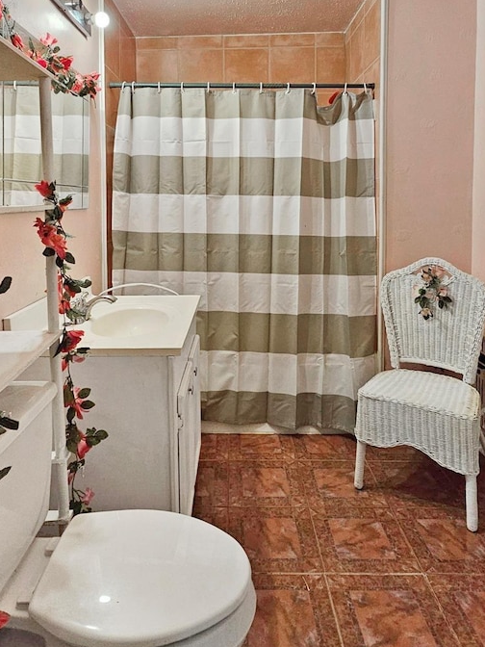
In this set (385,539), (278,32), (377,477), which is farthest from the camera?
(278,32)

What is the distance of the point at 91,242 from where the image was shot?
9.58ft

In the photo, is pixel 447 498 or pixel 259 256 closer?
pixel 447 498

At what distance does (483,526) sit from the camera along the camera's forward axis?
2359mm

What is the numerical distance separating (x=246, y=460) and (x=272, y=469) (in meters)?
0.15

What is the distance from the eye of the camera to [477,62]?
288 cm

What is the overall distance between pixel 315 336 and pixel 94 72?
169 centimetres

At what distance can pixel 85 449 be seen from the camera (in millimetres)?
1609

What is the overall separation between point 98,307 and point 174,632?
163 cm

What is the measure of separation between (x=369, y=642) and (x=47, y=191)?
1.50m

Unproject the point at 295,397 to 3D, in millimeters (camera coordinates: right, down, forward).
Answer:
(283, 389, 3236)

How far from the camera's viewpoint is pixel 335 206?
3.14 metres

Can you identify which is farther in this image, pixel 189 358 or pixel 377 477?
pixel 377 477

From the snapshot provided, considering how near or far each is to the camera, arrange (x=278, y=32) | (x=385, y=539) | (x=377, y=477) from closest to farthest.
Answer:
(x=385, y=539)
(x=377, y=477)
(x=278, y=32)

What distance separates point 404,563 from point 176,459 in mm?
877

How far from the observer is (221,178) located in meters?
3.10

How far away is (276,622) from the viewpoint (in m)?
1.83

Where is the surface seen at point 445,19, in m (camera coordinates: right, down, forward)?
(0.98, -1.46, 2.87)

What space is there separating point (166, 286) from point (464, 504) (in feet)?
5.66

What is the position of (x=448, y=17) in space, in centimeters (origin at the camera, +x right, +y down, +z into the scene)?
(99, -147, 287)

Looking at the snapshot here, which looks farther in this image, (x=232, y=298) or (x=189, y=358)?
(x=232, y=298)

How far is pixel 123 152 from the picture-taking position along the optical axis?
9.99 feet

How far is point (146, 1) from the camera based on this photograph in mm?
3063
